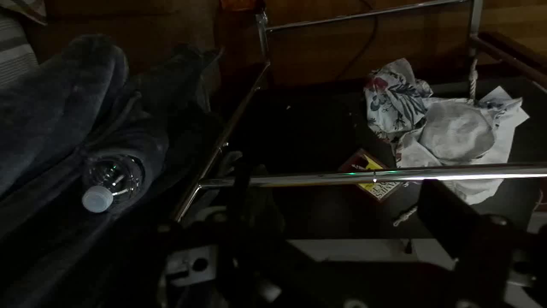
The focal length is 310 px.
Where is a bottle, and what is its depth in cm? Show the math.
Position in the image: (113, 178)
Endpoints: (108, 156), (115, 203)
Span in pixels = √((115 − 108)² + (203 − 156)²) = 48 px
Real span ≈ 5.7 cm
Distance = focal length × real span / span in pixels = 310 × 5.7 / 48 = 36.8 cm
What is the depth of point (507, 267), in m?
0.086
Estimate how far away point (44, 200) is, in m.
0.321
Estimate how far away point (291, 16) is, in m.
1.210
